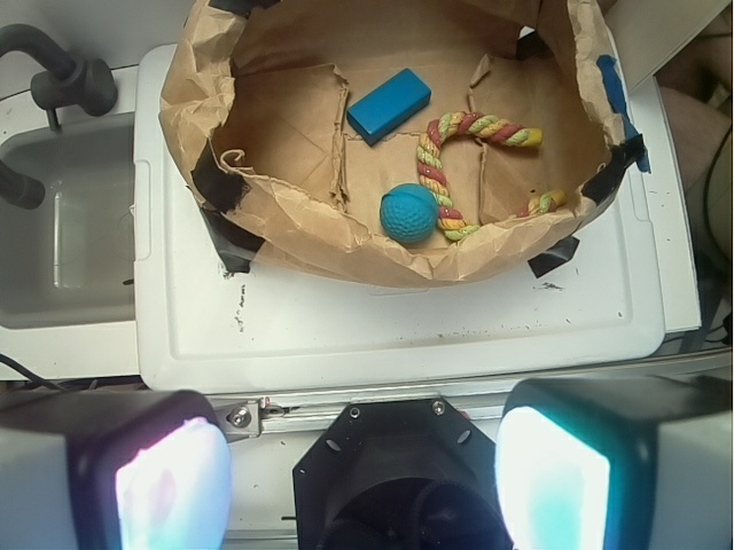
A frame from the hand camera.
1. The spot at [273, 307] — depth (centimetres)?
28.9cm.
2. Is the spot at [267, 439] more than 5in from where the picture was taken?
Yes.
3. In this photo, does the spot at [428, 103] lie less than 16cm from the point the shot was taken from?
No.
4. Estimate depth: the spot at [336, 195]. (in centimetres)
28.7cm.
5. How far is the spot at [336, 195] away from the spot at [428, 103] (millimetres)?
106mm.
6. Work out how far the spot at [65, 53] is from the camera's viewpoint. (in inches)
11.1in.
